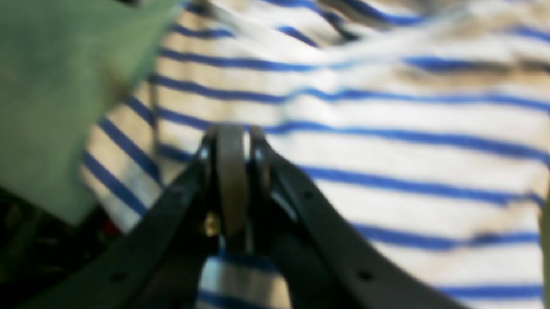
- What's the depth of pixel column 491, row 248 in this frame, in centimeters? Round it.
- around 15 cm
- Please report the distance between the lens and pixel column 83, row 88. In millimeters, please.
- around 216 mm
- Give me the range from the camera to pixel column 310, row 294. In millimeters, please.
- around 72 mm
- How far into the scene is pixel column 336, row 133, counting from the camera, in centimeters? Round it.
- around 18 cm
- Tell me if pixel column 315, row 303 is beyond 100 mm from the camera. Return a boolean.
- false
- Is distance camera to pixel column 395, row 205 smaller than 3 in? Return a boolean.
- false
